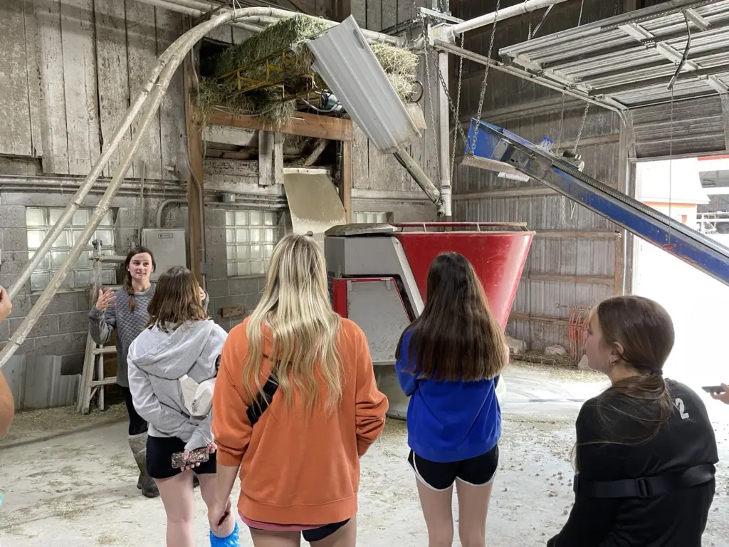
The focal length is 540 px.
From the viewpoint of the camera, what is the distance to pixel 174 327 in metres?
2.31

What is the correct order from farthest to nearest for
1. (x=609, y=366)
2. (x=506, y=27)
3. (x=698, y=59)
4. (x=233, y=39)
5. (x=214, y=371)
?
(x=506, y=27)
(x=233, y=39)
(x=698, y=59)
(x=214, y=371)
(x=609, y=366)

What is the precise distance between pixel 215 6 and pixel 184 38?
39.5 inches

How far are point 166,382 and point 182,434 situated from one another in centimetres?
23

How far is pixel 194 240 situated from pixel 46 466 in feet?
9.14

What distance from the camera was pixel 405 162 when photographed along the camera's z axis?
555cm

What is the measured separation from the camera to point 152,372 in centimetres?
228

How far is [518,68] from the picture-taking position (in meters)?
4.17

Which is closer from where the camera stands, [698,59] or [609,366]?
[609,366]

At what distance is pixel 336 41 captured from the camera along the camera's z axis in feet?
14.4

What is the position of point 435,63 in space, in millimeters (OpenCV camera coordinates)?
(1043, -3097, 7922)

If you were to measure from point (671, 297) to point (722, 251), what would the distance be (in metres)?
10.8

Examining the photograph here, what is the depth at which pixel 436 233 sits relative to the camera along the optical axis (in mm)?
4273

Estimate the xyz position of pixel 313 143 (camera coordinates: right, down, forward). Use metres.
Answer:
(-0.72, -1.85, 7.65)

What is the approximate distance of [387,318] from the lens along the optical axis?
4.48 meters

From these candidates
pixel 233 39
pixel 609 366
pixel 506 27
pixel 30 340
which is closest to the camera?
pixel 609 366

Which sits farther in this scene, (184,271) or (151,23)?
(151,23)

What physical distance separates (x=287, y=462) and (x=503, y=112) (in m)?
7.64

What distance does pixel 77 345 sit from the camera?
5566 millimetres

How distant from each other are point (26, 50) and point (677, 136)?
21.6 feet

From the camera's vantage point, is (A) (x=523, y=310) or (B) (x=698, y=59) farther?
(A) (x=523, y=310)

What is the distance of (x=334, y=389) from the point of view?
1.56 meters

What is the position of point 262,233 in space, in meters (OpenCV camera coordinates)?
(-1.35, -0.52, 7.10)
